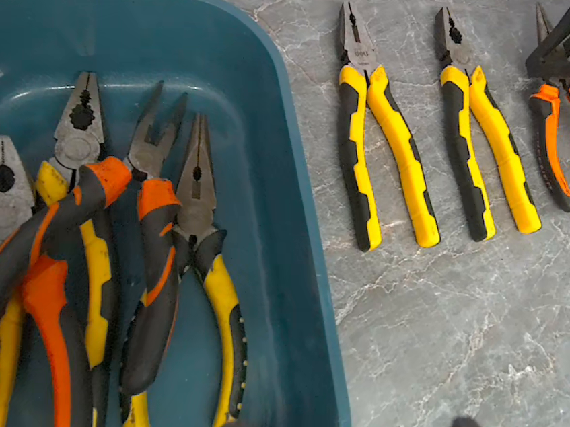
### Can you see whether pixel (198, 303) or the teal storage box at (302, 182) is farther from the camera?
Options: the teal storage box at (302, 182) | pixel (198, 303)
pixel (198, 303)

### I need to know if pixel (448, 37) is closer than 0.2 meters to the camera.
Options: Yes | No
No

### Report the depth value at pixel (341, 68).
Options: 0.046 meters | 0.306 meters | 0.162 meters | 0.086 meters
0.306 meters

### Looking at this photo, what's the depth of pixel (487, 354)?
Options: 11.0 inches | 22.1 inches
11.0 inches

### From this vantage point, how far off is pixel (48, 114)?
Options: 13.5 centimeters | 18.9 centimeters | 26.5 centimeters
26.5 centimeters

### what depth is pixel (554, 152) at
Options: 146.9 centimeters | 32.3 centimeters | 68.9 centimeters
32.3 centimeters

